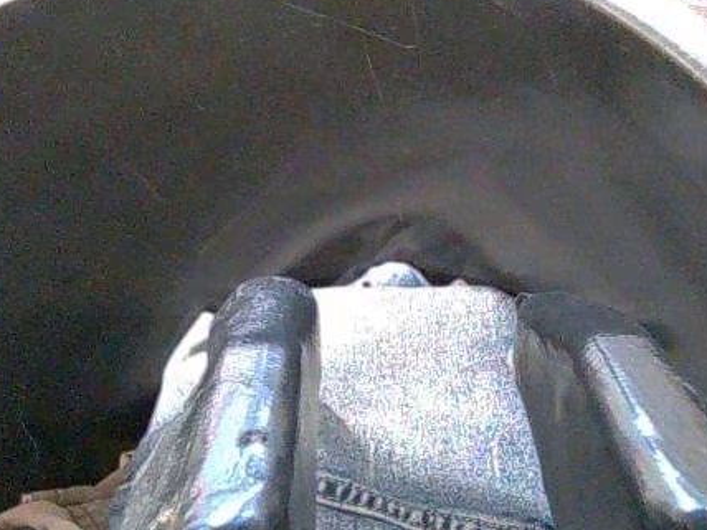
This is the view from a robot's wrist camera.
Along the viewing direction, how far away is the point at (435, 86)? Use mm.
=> 191 millimetres
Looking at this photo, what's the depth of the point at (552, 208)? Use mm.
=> 208 millimetres
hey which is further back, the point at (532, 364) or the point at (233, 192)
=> the point at (233, 192)
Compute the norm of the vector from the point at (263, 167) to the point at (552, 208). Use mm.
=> 106 millimetres
